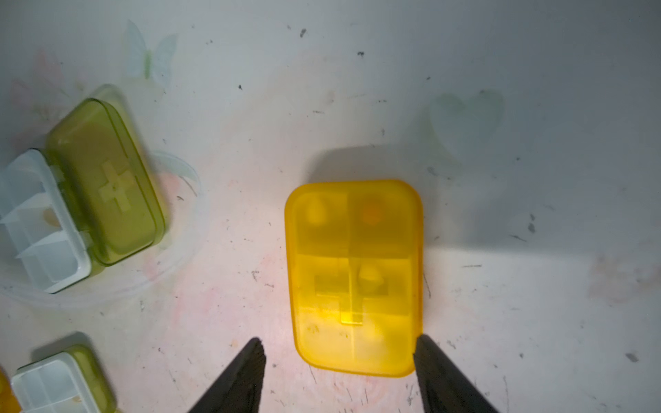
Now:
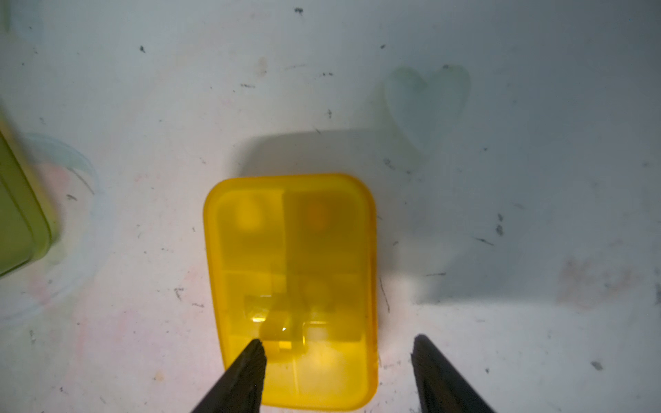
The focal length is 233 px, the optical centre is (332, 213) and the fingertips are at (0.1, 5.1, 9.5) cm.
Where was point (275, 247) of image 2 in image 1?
[340, 237]
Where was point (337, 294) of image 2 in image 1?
[389, 275]
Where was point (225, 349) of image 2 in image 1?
[295, 319]
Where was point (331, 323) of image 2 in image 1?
[384, 299]
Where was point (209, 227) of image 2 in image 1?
[288, 221]
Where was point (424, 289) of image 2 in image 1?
[462, 278]
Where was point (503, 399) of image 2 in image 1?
[536, 384]
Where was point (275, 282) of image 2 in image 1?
[340, 265]
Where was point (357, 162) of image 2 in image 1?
[406, 169]
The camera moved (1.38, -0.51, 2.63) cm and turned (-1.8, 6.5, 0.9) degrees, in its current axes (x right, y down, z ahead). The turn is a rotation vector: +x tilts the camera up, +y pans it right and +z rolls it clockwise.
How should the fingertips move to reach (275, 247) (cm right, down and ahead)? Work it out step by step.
In image 1: (340, 237)
Lens distortion: small
Without the rotation = (340, 237) rotated by (1.8, -6.5, -0.9) degrees = (314, 230)
Disparity in x = 314 − 275 = 39 px
Pixels from centre = 314 − 332 = -18 px
Depth = (focal length × move right − pixels from centre × move ahead) ÷ disparity = (233 × 1.38 − (-18) × 2.63) ÷ 39 = (321.54 − (-47.34)) ÷ 39 = 368.88 ÷ 39 = 9.5 cm
Right of the camera = (x − centre x) × depth ÷ focal length = (275 − 332) × 9.5 ÷ 233 = -2.3 cm
Down from the camera = (y − centre y) × depth ÷ focal length = (247 − 213) × 9.5 ÷ 233 = 1.4 cm
From the fingertips = (right, down, depth) − fingertips = (-2.3, 1.4, 9.5) − (0.1, 5.1, 9.5) = (-2.4, -3.7, 0.0) cm
If I closed now, would that point be between the fingertips? no
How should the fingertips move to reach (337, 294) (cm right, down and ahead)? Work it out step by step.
In image 1: (389, 275)
Lens distortion: small
Without the rotation = (389, 275) rotated by (1.8, -6.5, -0.9) degrees = (362, 265)
Disparity in y = 265 − 294 = -29 px
Pixels from centre = 265 − 213 = 52 px
Depth = (focal length × move down − pixels from centre × move ahead) ÷ disparity = (233 × (-0.51) − 52 × 2.63) ÷ (-29) = (-118.83 − 136.76) ÷ (-29) = -255.59 ÷ (-29) = 8.8 cm
Right of the camera ≈ 0.2 cm
Down from the camera ≈ 2.9 cm
From the fingertips = (right, down, depth) − fingertips = (0.2, 2.9, 8.8) − (0.1, 5.1, 9.5) = (0.1, -2.2, -0.7) cm
If I closed now, would that point be between the fingertips? no
